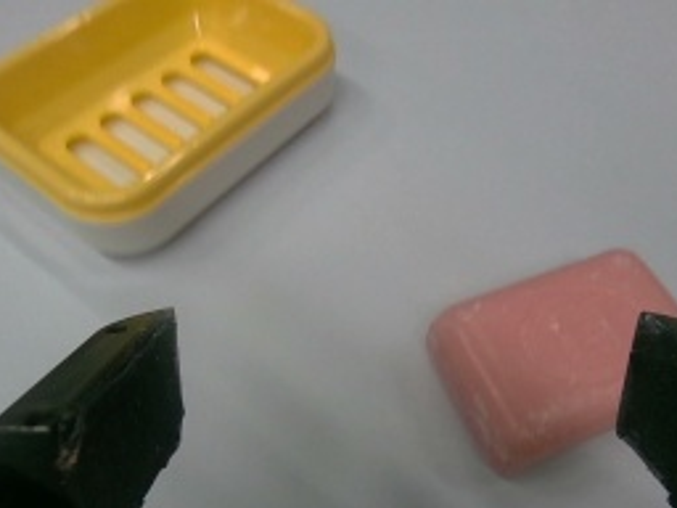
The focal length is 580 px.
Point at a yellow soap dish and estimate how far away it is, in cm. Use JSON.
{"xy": [154, 96], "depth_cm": 24.3}
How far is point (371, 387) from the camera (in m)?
0.196
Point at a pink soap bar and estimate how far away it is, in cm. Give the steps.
Pixel: (532, 342)
Opposite edges: (452, 404), (672, 300)
Apparent span = √((672 - 452)² + (404 - 300)²) = 243 px
Real span ≈ 7.8 cm
Depth = focal length × real span / apparent span = 580 × 7.8 / 243 = 18.6 cm
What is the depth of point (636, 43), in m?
0.296
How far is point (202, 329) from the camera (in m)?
0.204
